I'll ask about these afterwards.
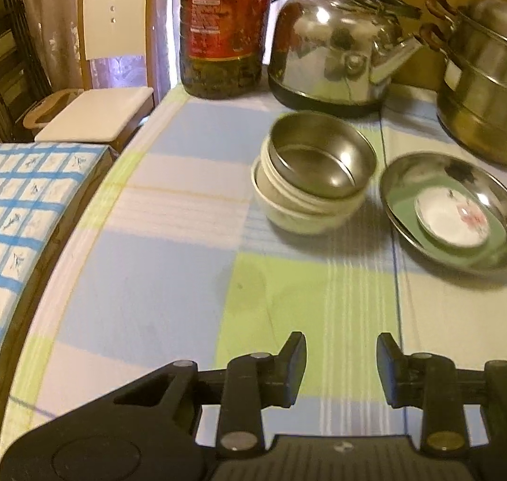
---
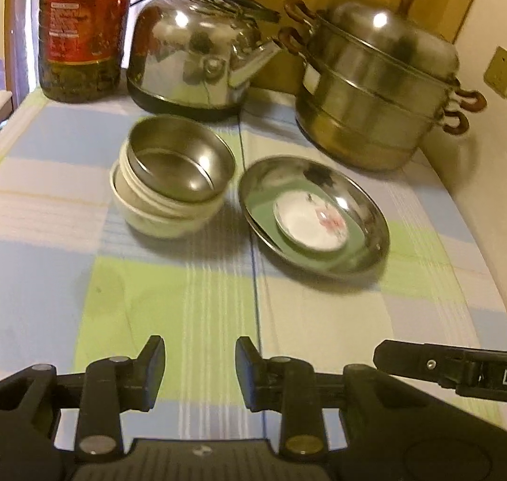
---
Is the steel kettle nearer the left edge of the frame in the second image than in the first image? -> yes
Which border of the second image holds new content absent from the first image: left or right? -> right
